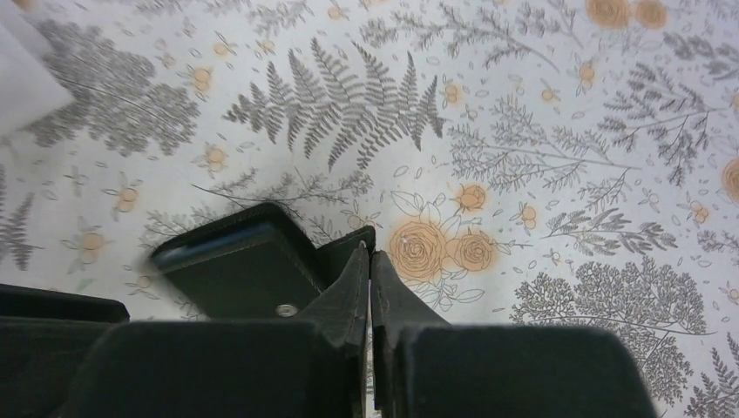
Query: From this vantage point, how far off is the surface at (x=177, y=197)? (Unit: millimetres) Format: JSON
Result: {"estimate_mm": 250}
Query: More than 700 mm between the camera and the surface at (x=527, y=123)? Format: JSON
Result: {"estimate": false}
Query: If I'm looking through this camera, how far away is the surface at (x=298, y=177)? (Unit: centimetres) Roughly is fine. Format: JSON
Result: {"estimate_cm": 26}
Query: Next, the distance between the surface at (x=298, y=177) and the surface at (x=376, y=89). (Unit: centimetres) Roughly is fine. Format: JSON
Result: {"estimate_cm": 9}
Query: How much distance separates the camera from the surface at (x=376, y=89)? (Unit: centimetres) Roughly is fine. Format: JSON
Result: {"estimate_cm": 28}
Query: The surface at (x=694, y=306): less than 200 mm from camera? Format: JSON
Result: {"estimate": false}
